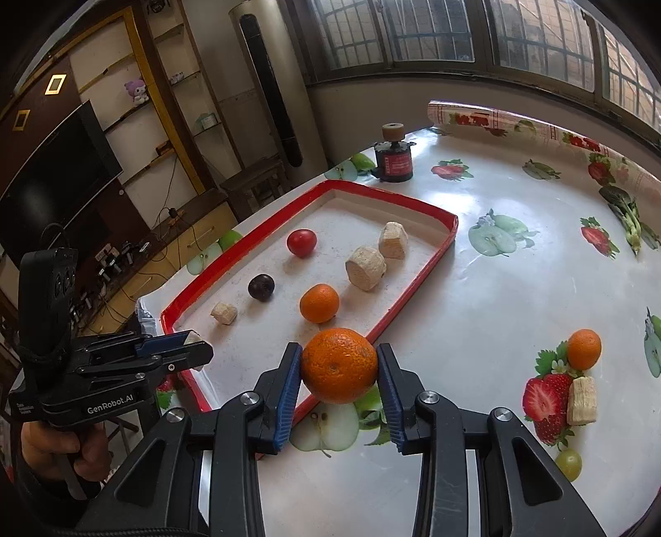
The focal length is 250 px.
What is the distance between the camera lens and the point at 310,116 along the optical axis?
1.646 meters

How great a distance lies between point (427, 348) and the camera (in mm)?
191

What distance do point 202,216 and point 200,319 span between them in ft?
5.023

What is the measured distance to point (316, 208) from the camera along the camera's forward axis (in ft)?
1.168

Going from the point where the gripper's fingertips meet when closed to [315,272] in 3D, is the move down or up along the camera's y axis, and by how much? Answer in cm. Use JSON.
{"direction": "up", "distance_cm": 5.0}

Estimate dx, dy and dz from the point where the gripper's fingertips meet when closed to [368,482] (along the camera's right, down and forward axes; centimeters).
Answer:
(2.0, 9.8, 0.4)

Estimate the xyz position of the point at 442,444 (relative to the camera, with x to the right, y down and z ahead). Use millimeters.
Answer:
(29, 45, 57)

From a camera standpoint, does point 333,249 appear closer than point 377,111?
Yes

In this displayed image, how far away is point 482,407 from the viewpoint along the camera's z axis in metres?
0.148

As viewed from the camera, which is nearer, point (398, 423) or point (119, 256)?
point (398, 423)

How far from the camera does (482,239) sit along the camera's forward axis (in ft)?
0.829

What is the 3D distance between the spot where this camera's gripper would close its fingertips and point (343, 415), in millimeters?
74

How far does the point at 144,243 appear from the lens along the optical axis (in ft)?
4.970

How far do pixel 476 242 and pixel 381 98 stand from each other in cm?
157.1

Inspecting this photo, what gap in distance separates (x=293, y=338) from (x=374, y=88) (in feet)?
5.640

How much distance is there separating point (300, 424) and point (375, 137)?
1.865 meters

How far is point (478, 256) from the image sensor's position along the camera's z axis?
0.238m

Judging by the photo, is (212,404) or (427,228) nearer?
(212,404)

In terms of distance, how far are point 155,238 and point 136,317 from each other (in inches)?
65.55

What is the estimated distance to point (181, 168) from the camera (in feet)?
5.139

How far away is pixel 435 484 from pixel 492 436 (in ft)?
0.095

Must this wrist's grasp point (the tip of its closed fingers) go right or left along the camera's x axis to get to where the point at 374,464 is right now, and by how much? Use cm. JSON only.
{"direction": "right", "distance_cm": 2.4}

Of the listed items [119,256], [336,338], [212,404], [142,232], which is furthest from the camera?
[142,232]

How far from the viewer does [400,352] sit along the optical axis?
0.638ft

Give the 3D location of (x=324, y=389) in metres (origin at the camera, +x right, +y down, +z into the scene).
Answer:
(-0.006, 0.045, 0.104)

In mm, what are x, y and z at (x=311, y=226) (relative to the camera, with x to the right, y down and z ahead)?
(-34, -78, 332)

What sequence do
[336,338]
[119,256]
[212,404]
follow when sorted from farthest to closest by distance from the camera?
[119,256]
[212,404]
[336,338]
